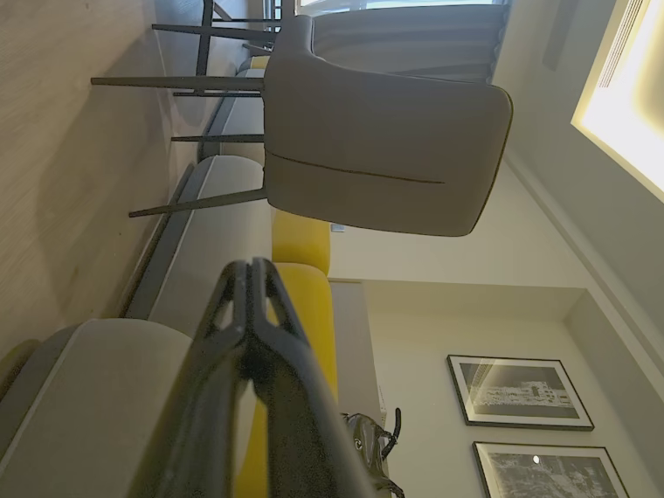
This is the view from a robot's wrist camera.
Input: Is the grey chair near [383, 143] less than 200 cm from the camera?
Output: Yep
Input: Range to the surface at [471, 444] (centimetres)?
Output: 231.1 cm
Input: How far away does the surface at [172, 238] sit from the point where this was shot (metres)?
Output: 1.313 m
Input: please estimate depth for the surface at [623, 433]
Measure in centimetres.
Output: 241.1 cm
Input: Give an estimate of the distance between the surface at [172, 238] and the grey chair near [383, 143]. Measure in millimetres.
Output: 745 mm
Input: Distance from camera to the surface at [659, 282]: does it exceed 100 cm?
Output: Yep
